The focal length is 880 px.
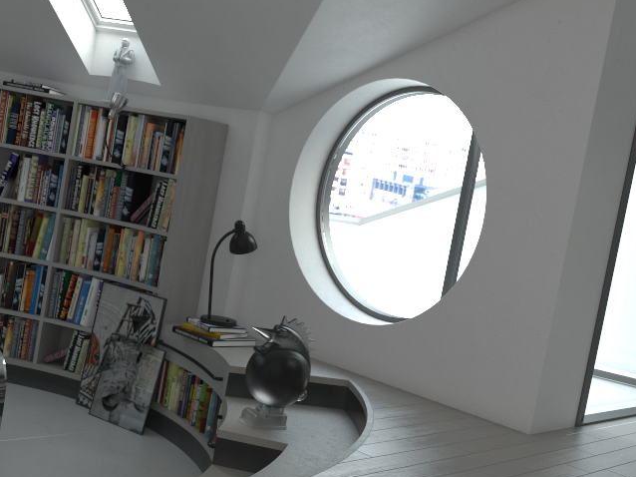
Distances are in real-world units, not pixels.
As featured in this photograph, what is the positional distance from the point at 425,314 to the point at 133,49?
9.47 ft

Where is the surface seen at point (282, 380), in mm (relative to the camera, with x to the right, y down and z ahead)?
(-172, 692, 4293)

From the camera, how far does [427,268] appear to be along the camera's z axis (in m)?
25.0

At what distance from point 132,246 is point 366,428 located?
2619 mm

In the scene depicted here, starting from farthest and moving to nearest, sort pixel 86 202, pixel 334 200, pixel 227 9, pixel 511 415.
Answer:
pixel 334 200 > pixel 86 202 > pixel 227 9 > pixel 511 415

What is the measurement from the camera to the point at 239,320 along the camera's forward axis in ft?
19.6

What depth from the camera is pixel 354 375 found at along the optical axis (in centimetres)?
519

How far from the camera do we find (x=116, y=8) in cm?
1934

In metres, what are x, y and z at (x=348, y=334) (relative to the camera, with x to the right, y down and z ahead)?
(0.18, 0.58, 5.33)

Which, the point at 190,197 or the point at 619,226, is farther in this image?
the point at 190,197

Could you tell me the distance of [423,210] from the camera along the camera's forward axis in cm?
2520

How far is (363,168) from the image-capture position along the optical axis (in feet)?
117

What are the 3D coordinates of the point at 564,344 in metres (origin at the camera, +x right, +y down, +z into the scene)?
(1.29, 0.56, 4.61)

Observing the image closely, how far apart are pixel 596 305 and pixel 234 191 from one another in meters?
2.45

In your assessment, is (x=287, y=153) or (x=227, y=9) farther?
(x=287, y=153)

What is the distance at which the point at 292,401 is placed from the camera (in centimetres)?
438

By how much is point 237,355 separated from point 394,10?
7.00ft

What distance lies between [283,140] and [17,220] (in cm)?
201

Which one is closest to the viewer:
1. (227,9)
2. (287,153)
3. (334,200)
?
(227,9)

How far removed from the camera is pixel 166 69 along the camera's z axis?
5977mm

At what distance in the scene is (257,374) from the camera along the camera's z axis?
14.2 ft

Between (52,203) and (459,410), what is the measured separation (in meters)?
3.25

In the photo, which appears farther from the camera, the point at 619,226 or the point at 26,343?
the point at 26,343
